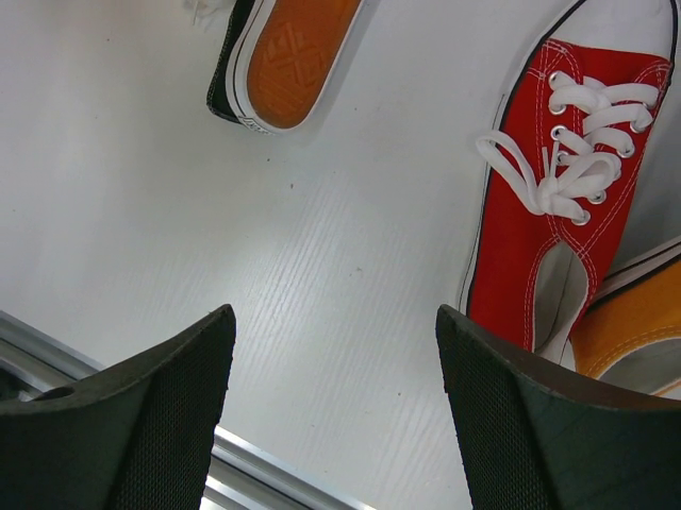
Question: If a robot sorting these two by position mixed up its rule and ordered them right-to-left instead of left-to-right, which comes first, the black shoe at x=282, y=58 or the red shoe at x=543, y=244?
Options: the black shoe | the red shoe
Answer: the red shoe

Question: If I tell someone standing where the camera is to look left of the red shoe at x=543, y=244 to find the black shoe at x=282, y=58, is that correct advice?
Options: no | yes
Answer: yes

